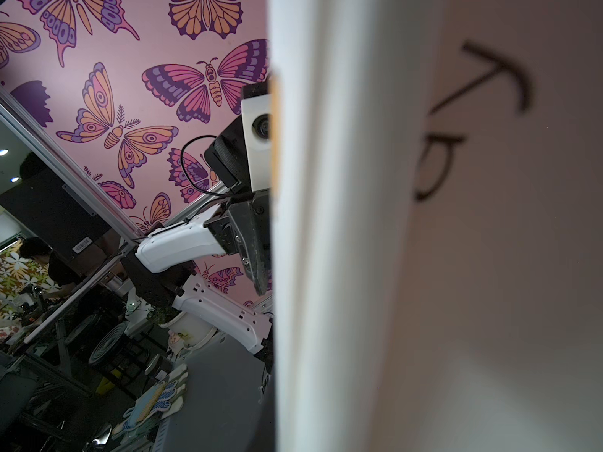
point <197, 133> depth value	0.659 metres
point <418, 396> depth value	0.116 metres
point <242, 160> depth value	0.277 metres
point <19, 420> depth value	1.842 metres
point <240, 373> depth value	0.704 metres
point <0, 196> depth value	0.631 metres
